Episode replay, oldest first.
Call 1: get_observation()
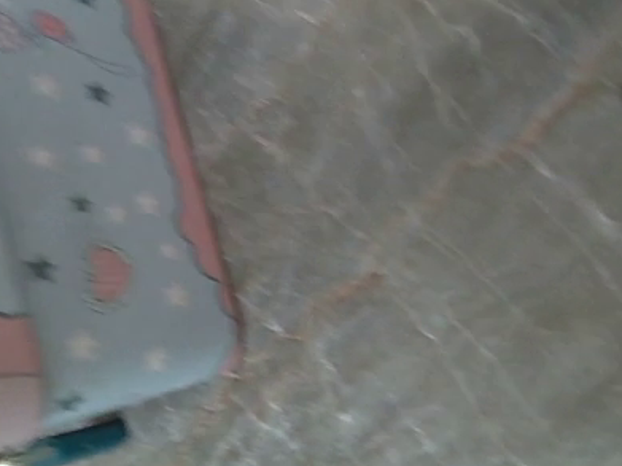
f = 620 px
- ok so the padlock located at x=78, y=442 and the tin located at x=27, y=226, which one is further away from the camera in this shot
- The padlock.
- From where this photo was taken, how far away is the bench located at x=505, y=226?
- 125 mm.
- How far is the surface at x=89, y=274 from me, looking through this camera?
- 149 mm.
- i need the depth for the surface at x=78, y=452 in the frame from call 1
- 206 mm.
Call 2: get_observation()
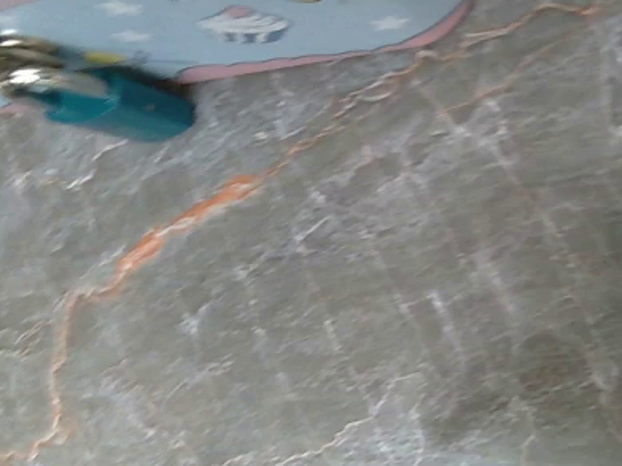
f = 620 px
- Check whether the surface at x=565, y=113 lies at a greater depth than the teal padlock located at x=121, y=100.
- No.
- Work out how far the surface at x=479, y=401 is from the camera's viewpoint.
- 125 mm.
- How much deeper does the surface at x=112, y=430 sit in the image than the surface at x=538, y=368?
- 60 mm.
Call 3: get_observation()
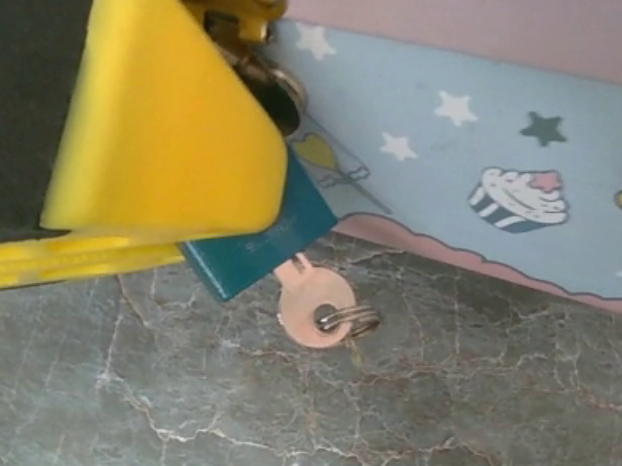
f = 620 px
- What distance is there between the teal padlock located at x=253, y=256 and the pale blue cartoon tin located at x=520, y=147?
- 43 mm.
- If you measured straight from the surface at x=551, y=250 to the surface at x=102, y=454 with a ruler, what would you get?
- 142 mm.
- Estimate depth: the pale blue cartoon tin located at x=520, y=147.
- 92 mm.
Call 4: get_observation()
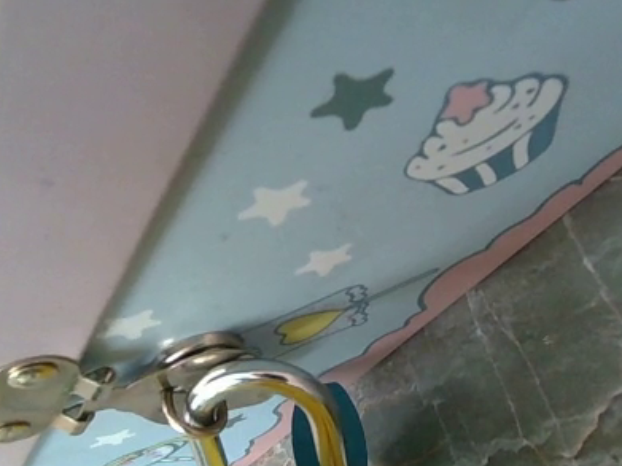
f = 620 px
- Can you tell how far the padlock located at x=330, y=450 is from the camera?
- 93 mm.
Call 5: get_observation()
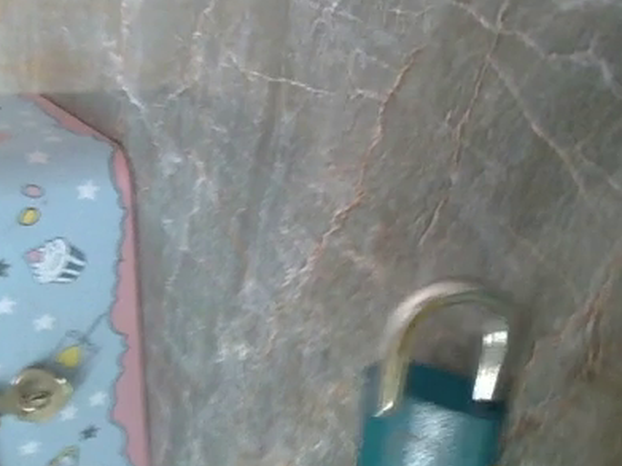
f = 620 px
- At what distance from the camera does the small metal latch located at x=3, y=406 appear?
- 219 mm.
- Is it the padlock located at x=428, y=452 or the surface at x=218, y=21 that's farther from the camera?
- The surface at x=218, y=21.
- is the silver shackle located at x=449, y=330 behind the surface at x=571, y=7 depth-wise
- Yes.
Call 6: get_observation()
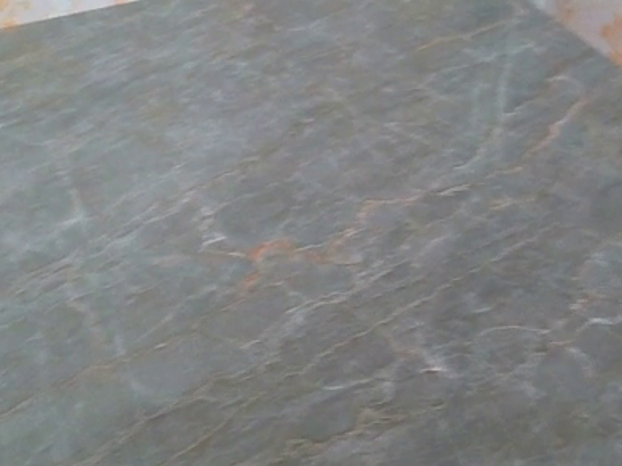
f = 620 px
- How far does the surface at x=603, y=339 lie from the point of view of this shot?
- 195 mm.
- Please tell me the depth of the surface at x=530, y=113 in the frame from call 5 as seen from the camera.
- 91 mm.
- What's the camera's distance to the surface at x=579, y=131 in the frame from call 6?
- 279 mm.
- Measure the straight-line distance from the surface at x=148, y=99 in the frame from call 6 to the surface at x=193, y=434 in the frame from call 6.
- 200 mm.
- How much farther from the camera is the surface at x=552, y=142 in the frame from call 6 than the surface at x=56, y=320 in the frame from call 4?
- 204 mm.
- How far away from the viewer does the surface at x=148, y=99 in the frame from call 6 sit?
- 331 mm.
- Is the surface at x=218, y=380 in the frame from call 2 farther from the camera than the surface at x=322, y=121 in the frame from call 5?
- Yes.
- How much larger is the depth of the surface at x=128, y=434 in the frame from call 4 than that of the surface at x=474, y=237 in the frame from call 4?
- 28 mm.
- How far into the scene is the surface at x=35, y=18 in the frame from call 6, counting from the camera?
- 416 mm.
